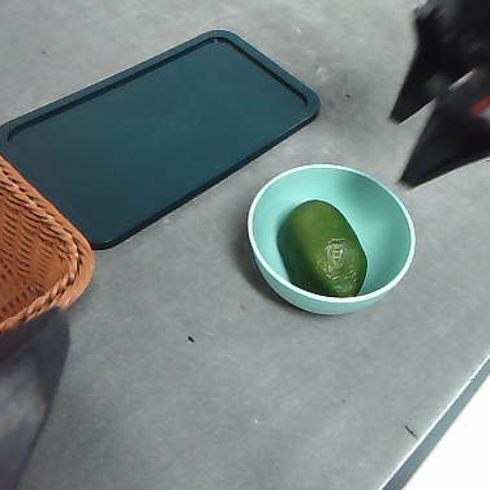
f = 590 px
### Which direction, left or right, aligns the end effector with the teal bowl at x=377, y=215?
right

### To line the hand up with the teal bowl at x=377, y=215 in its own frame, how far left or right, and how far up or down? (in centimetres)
6.7 right and 11.8 down

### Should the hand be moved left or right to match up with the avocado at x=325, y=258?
right

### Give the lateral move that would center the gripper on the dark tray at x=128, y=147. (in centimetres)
14.3 left

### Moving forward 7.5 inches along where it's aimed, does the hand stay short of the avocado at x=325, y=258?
yes

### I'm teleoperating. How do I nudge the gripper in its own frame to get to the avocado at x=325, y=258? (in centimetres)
2.4 right, 13.0 down and 26.7 forward

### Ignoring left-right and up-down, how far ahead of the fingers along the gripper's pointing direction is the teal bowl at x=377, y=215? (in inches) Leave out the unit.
12.4

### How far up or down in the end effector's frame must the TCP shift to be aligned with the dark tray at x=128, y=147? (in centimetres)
8.6 down

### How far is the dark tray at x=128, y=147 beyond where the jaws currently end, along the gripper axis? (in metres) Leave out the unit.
0.391

